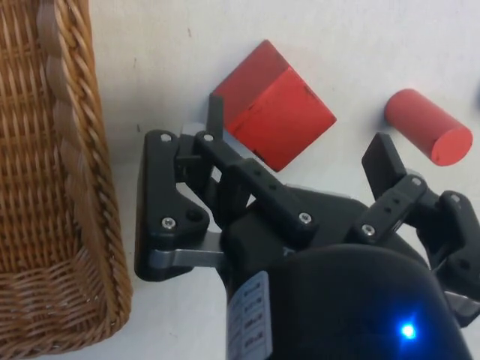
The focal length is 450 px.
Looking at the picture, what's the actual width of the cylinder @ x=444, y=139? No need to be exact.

I'd put it at 3 centimetres.

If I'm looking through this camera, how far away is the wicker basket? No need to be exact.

Roughly 32 centimetres.

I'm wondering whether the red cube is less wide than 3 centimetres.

no

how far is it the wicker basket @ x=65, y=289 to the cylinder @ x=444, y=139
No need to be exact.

27 centimetres or so.

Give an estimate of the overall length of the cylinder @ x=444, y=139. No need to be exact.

Probably 6 centimetres.

